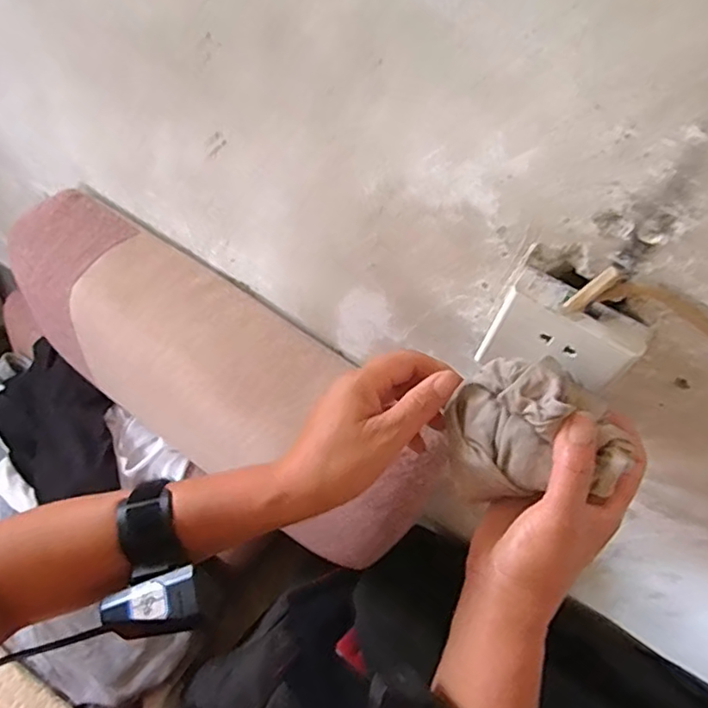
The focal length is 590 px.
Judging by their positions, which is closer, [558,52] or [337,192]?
[558,52]

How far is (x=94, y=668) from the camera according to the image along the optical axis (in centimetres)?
75.7

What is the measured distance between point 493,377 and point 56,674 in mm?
751

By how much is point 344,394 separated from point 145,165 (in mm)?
364

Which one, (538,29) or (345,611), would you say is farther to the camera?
(345,611)

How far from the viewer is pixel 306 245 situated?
0.525 meters

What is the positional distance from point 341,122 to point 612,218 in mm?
184

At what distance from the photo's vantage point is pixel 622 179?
13.27 inches

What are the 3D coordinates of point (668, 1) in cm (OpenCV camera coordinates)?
(13.3, -15.0, 27.5)

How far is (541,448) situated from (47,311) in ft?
1.893

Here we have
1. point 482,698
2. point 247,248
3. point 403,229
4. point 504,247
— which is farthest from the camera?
point 247,248

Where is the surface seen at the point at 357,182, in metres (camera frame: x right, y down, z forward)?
(0.001, -0.125, 0.441)

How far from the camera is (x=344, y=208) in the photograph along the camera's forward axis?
0.469 metres

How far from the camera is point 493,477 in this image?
14.76 inches

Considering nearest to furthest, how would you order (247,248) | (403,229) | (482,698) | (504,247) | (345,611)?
(482,698), (504,247), (403,229), (247,248), (345,611)

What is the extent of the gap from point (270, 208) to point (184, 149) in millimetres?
101

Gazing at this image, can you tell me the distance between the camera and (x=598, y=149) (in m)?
0.333

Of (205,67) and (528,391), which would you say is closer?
(528,391)

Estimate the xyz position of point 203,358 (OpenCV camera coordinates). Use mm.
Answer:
(-154, 5, 589)

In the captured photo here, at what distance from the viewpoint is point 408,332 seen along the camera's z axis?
1.749 ft

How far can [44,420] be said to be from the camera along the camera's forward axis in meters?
0.816

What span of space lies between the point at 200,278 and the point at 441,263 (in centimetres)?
29.1

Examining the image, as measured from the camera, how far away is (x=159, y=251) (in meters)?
0.644
